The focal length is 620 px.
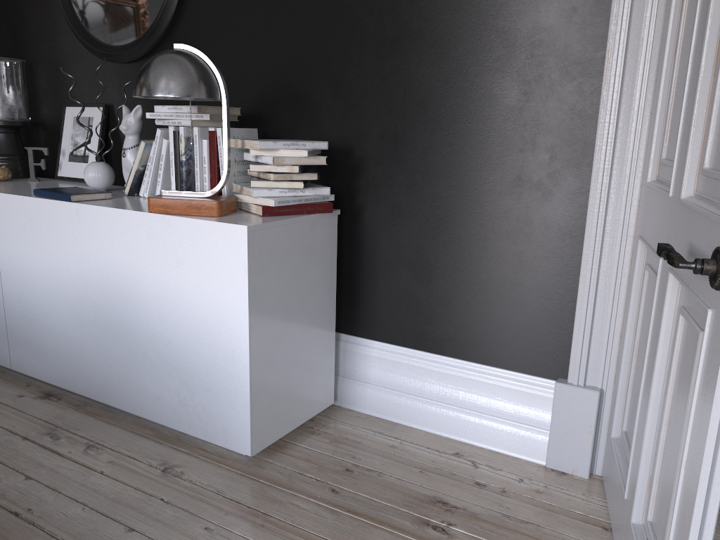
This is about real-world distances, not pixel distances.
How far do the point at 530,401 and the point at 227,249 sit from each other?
4.07ft

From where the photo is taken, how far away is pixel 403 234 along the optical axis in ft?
8.18

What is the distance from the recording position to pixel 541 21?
2.07m

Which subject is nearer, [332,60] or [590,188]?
[590,188]

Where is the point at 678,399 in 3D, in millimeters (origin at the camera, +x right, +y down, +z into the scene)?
(711, 262, 1391)

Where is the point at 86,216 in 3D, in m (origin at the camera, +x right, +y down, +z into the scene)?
(-1.07, -0.26, 2.45)

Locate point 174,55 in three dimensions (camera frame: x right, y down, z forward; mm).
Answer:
(-631, -769, 2116)

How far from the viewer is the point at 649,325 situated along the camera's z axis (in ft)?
5.69

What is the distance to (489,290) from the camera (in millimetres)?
2354

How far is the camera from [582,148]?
6.84ft

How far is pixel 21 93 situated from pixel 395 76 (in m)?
2.19

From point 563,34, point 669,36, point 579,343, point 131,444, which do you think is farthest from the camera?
point 131,444

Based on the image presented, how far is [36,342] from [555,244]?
7.46 feet

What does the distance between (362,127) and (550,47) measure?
769 mm

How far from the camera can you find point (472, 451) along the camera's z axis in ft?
7.93

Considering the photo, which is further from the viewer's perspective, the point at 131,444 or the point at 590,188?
the point at 131,444

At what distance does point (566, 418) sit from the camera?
2246 millimetres

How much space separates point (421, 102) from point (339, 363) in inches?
45.7

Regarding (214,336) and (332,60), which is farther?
(332,60)

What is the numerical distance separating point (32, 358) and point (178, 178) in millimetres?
1114

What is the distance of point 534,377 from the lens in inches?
91.5

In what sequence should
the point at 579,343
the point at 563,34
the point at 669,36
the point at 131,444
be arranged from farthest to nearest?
the point at 131,444
the point at 579,343
the point at 563,34
the point at 669,36

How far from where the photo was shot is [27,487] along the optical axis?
210 cm
